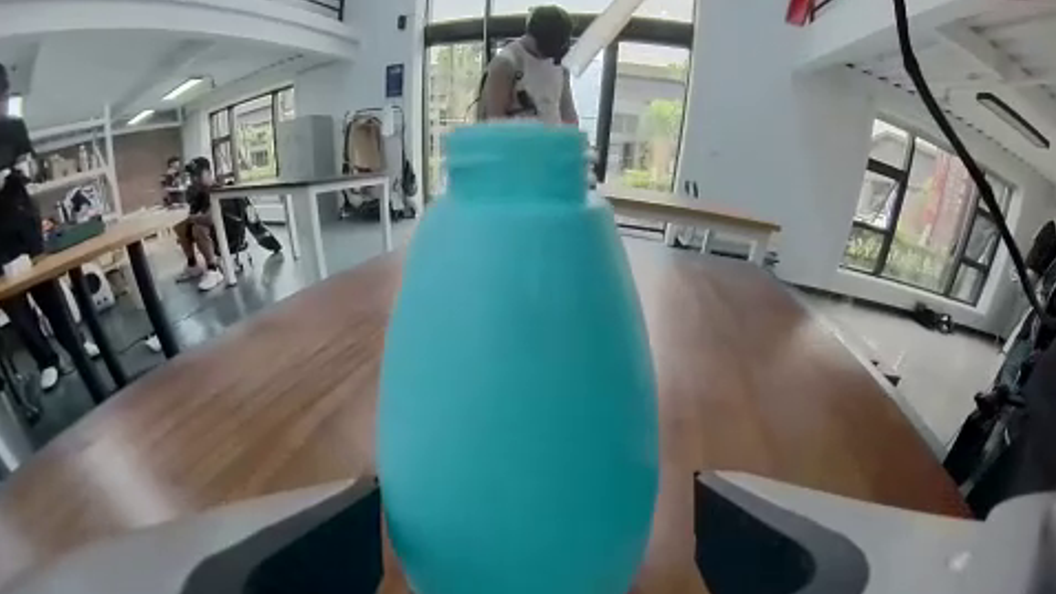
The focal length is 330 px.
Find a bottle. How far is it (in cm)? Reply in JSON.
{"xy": [518, 389], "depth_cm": 6.9}
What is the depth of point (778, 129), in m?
2.946
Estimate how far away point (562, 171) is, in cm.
6.9
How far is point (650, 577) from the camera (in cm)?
10.3
